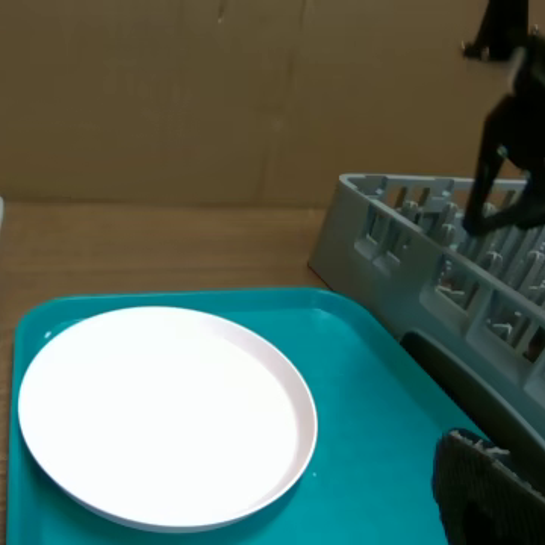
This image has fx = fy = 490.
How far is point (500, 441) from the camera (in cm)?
33.5
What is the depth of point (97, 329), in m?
0.366
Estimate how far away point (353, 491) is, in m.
0.295
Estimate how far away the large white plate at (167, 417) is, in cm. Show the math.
True size ≈ 18.4 cm
Edges: (18, 419), (315, 419)
Size in the image = 315 − 18 = 297 px
Distance = focal length × true size ÷ size in the image = 490 × 18.4 ÷ 297 = 30.4 cm
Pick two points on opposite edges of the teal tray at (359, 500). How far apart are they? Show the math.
True size ≈ 31.0 cm
Edges: (11, 416), (465, 416)
Size in the image = 465 − 11 = 454 px
